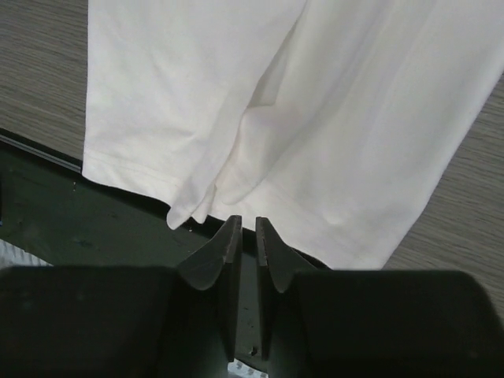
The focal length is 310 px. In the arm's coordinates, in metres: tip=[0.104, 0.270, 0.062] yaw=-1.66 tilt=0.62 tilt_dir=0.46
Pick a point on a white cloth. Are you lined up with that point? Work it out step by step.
White cloth: pixel (317, 116)
Spot straight below the gripper: (277, 190)
Offset right in the image ≈ 0.022 m
Offset up in the image ≈ 0.047 m
Image right, in the arm's axes = (cos(yaw), sin(yaw)) = (cos(-1.66), sin(-1.66)) = (-0.089, -0.996)
Image up, in the arm's axes = (-sin(yaw), cos(yaw)) = (0.996, -0.089)
Move = offset right × image right + offset up × image up = 0.022 × (-0.089, -0.996) + 0.047 × (0.996, -0.089) = (0.045, -0.026) m
Target = tip + move = (0.104, 0.270) + (0.045, -0.026) = (0.149, 0.244) m
Distance to move = √(0.045² + (-0.026)²) = 0.052 m
Lined up (within 0.02 m)? 0.052 ≥ 0.02, so no
